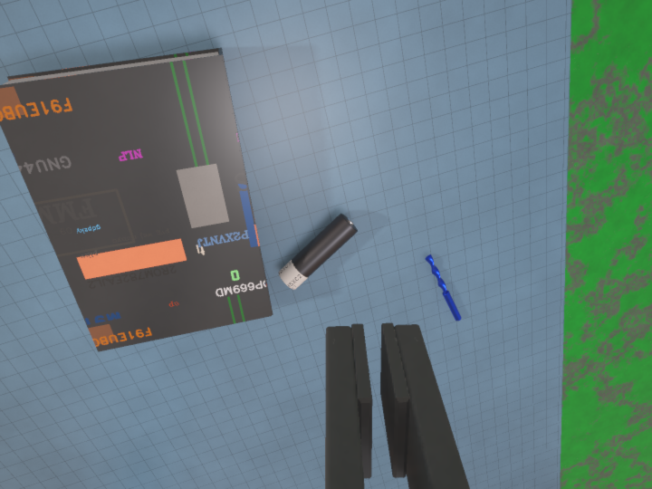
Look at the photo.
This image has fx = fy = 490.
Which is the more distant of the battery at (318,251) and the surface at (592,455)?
The surface at (592,455).

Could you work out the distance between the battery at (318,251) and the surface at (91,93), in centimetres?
17.3 cm.

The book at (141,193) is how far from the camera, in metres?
0.292 m.

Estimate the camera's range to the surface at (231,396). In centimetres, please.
42.5 cm.

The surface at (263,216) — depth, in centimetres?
35.2 cm.

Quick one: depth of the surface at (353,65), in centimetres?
31.6 cm.

